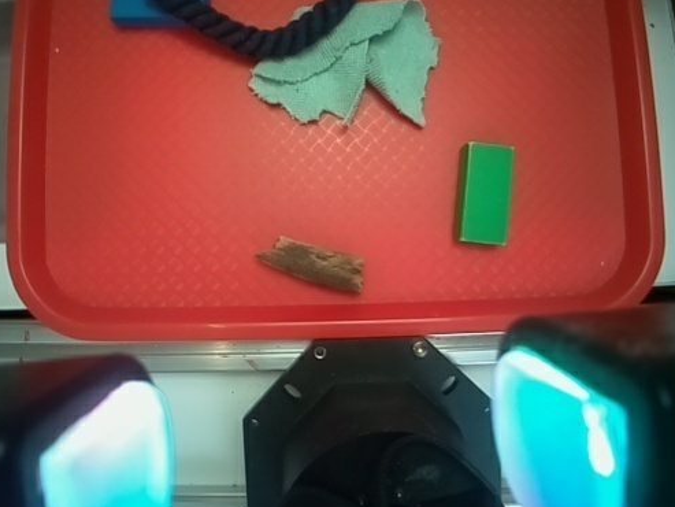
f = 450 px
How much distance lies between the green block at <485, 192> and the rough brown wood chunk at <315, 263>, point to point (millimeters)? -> 114 millimeters
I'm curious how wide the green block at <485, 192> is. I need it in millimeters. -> 33 millimeters
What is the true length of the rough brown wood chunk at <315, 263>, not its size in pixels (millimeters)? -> 63 millimeters
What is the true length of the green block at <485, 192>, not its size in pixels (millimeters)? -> 62 millimeters
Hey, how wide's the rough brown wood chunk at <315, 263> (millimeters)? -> 22 millimeters
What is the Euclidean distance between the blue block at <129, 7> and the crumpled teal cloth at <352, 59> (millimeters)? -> 145 millimeters
